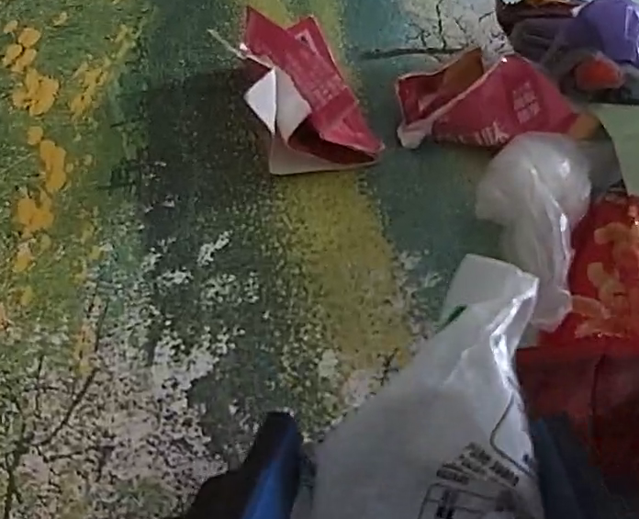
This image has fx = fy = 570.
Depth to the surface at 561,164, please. 6.3 inches
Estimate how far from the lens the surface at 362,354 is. 6.2 inches
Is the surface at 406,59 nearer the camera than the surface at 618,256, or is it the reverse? the surface at 618,256
